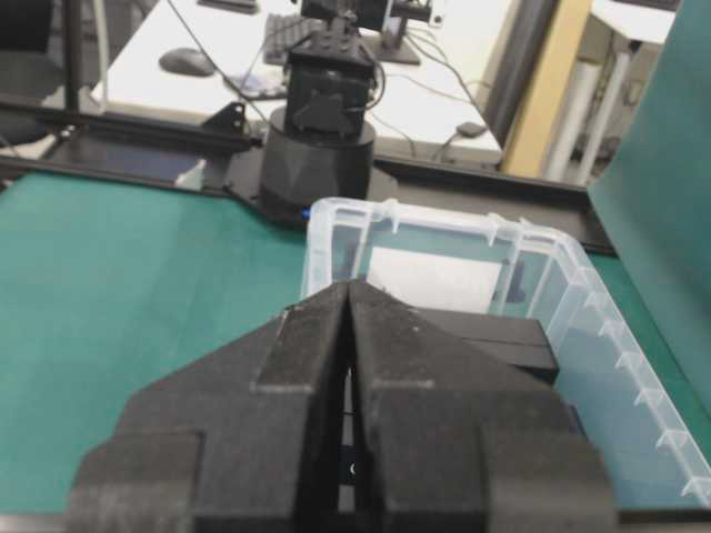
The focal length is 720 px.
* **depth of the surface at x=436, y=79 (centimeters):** 132.4
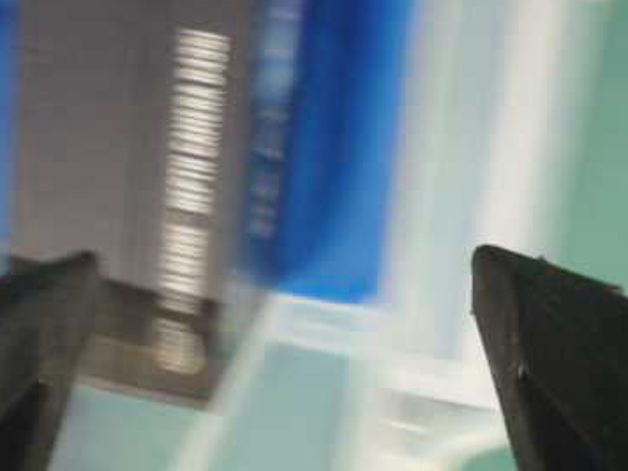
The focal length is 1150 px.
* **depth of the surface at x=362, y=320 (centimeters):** 36.1
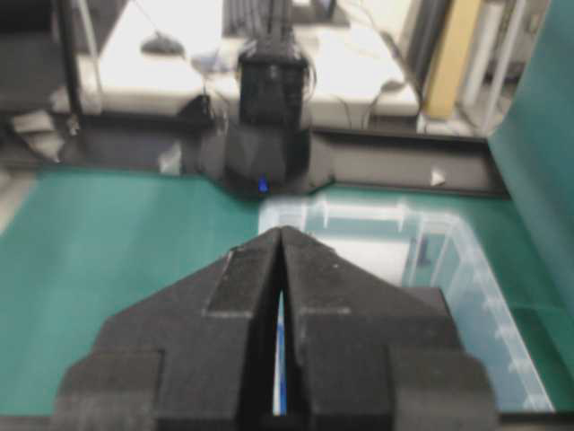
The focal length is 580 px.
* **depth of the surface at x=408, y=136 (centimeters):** 89.8
